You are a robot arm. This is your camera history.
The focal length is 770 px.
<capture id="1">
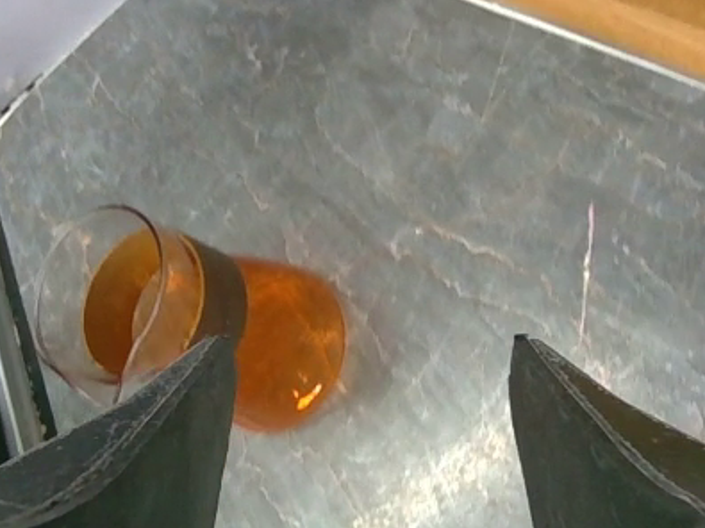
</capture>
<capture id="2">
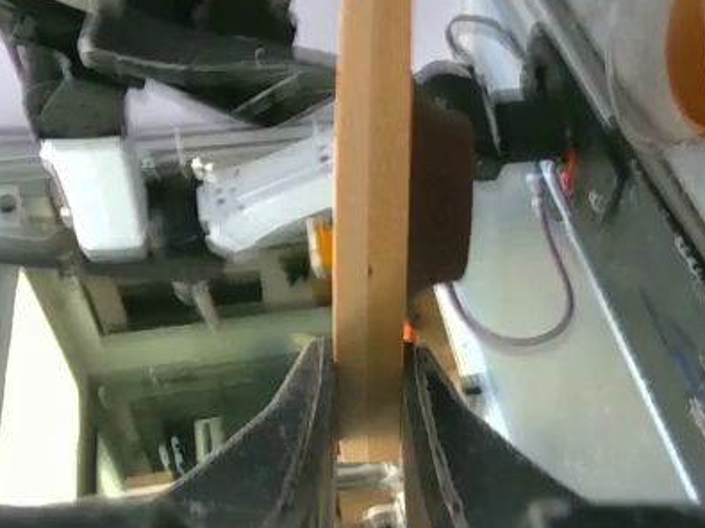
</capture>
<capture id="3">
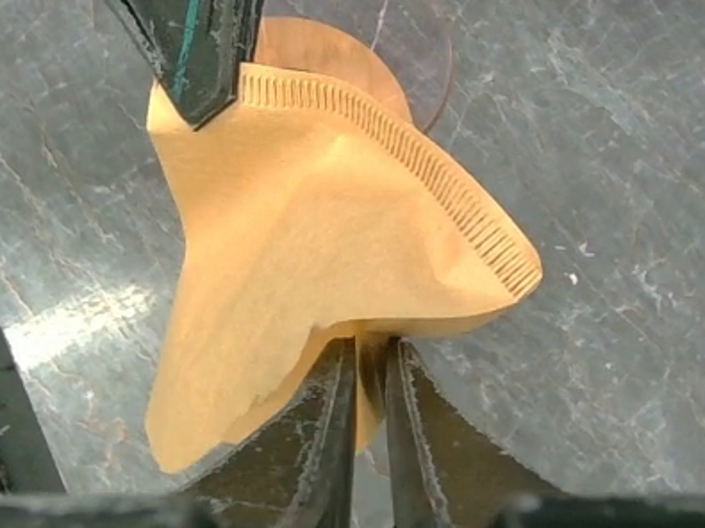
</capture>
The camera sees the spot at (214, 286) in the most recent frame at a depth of 0.18m.
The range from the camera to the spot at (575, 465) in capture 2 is 0.73m.
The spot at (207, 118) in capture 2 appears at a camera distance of 0.97m.
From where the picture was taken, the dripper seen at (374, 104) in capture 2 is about 0.12m away.
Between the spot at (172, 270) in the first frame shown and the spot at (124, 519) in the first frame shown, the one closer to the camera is the spot at (124, 519) in the first frame shown.
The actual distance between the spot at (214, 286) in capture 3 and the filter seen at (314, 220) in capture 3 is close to 0.04m.
